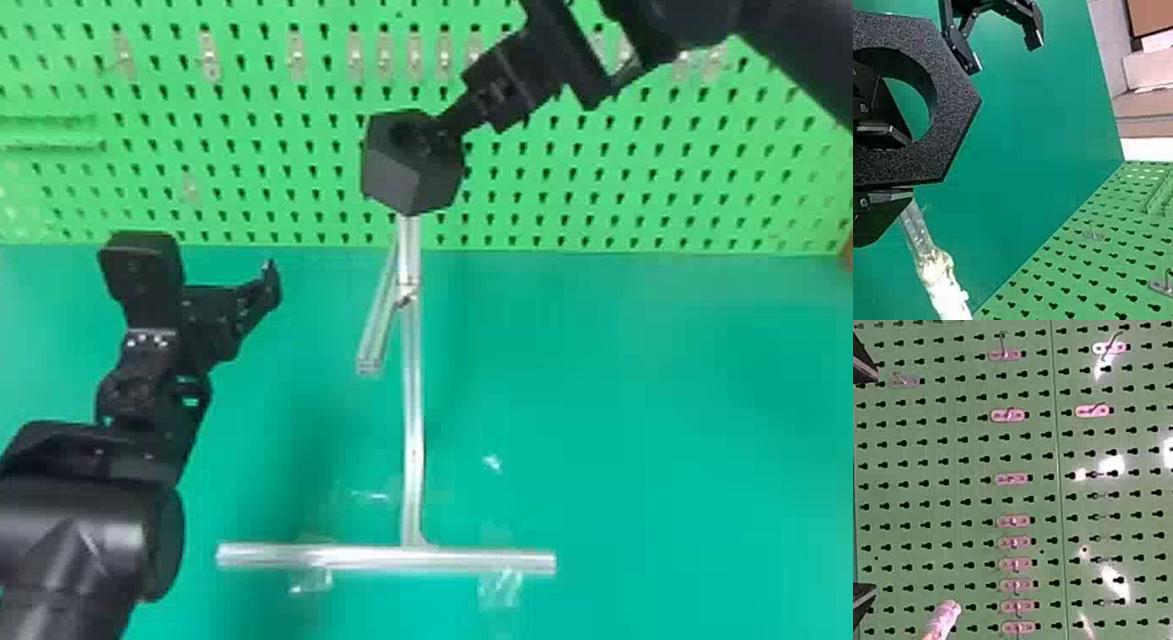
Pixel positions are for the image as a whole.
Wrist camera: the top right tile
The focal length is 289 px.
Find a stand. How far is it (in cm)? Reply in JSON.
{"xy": [938, 271], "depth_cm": 33.5}
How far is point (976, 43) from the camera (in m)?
0.736
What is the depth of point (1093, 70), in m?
1.072
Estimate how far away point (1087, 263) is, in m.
0.775
